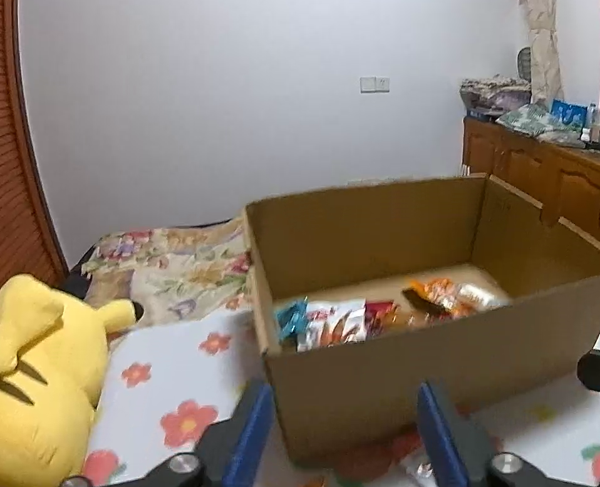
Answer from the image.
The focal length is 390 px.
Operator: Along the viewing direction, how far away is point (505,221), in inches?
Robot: 16.0 inches
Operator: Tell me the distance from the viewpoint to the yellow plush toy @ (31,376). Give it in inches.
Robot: 17.6 inches
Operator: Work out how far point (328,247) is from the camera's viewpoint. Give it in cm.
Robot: 44.0 centimeters
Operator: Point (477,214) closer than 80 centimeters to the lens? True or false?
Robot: true
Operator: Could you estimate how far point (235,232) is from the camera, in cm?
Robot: 132.9 centimeters
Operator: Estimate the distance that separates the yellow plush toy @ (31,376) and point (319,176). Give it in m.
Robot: 1.877 meters
